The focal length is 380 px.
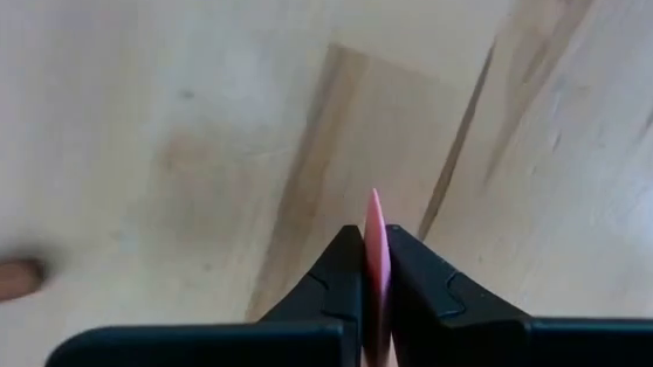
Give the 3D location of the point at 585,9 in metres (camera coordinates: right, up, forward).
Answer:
(0.074, 0.049, 0.104)

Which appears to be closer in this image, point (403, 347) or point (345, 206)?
point (403, 347)

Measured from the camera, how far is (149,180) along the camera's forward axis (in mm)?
114

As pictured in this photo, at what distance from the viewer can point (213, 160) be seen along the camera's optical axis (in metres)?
0.113

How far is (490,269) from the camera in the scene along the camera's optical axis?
122 millimetres

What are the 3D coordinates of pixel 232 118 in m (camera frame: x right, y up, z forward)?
(-0.027, 0.019, 0.110)

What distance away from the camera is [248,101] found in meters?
0.109

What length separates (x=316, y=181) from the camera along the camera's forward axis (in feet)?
0.377

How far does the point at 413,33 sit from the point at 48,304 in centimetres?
13.9

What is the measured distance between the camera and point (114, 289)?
4.80 inches

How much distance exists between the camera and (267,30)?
10.5 centimetres

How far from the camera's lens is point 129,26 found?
10.4 centimetres

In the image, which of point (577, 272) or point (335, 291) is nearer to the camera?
point (335, 291)

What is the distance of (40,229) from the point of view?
4.61 inches

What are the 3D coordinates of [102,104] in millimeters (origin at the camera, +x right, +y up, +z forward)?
(-63, 22, 109)

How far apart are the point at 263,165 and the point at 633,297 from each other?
0.132 meters

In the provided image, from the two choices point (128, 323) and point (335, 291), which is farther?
point (128, 323)

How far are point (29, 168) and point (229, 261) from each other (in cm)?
6.3

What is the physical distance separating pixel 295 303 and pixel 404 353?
0.103ft
